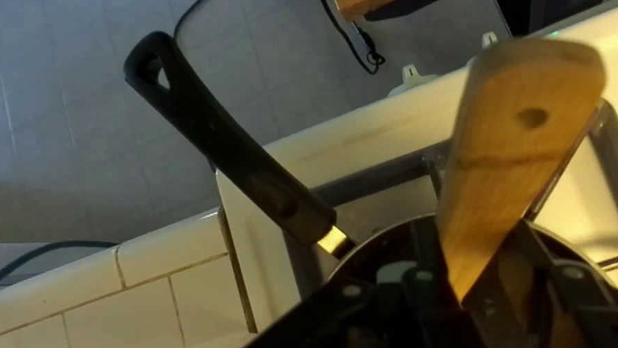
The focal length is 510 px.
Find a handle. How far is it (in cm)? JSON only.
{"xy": [186, 103], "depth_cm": 27.6}
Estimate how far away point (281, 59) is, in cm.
152.7
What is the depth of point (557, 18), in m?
0.814
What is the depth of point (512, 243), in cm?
15.4
